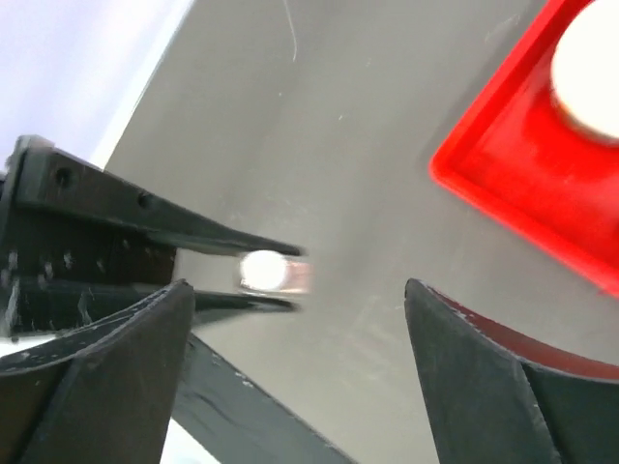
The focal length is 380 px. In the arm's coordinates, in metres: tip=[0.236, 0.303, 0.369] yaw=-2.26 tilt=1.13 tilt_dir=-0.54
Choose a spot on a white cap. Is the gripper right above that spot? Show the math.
White cap: at (265, 266)
Going straight down, the gripper lands at: (386, 312)
Error right in the picture: about -0.024 m
Error up in the picture: about 0.012 m
Picture right, in the arm's axes = (cos(yaw), sin(yaw)) = (cos(-2.26), sin(-2.26)) = (-0.636, -0.772)
Picture up, in the arm's axes = (-sin(yaw), cos(yaw)) = (0.772, -0.636)
Move = error right * picture right + error up * picture up = -0.024 * (-0.636, -0.772) + 0.012 * (0.772, -0.636) = (0.025, 0.011) m
Target = tip + move = (0.236, 0.303) + (0.025, 0.011) = (0.261, 0.314) m
Distance to move = sqrt(0.025^2 + 0.011^2) = 0.027 m
Lined up (within 0.02 m)? 0.027 >= 0.02, so no
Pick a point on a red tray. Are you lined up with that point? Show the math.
Red tray: at (510, 159)
Going straight down, the gripper lands at: (386, 312)
Error right in the picture: about 0.157 m
Error up in the picture: about 0.180 m
Picture right, in the arm's axes = (cos(yaw), sin(yaw)) = (cos(-2.26), sin(-2.26)) = (-0.636, -0.772)
Picture up, in the arm's axes = (-sin(yaw), cos(yaw)) = (0.772, -0.636)
Move = error right * picture right + error up * picture up = 0.157 * (-0.636, -0.772) + 0.180 * (0.772, -0.636) = (0.039, -0.236) m
Target = tip + move = (0.236, 0.303) + (0.039, -0.236) = (0.275, 0.067) m
Distance to move = sqrt(0.039^2 + (-0.236)^2) = 0.239 m
Lined up (within 0.02 m)? 0.239 >= 0.02, so no
